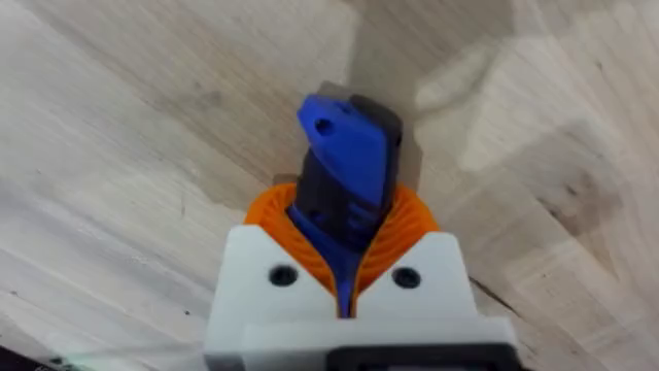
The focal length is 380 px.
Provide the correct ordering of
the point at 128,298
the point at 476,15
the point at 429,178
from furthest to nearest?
1. the point at 128,298
2. the point at 429,178
3. the point at 476,15

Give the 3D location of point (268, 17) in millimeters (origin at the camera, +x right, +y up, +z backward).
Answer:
(-29, 71, -163)

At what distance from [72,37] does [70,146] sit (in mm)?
57

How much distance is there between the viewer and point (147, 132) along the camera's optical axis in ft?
0.623

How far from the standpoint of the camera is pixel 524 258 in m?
0.221

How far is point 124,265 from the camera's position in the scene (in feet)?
0.758

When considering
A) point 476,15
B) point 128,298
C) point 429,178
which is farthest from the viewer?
point 128,298

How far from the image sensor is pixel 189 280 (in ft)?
0.773

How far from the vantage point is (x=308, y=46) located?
6.65 inches

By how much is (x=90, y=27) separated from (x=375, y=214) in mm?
153

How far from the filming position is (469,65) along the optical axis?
171mm

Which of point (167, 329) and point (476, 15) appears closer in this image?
point (476, 15)

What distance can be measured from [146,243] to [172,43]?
11.9 centimetres

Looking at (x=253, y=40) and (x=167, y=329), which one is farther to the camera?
(x=167, y=329)

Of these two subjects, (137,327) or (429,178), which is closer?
(429,178)

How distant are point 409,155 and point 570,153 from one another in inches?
3.20

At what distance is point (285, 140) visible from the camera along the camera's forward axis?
0.190 m

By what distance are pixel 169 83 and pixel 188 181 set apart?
0.173 feet

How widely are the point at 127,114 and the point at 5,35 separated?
0.059 meters

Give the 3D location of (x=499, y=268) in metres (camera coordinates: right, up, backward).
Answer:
(0.099, -0.053, -0.225)

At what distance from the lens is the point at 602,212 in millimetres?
205

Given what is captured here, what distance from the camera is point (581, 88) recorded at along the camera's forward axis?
174mm

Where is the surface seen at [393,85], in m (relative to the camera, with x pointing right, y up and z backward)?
(0.028, 0.044, -0.176)
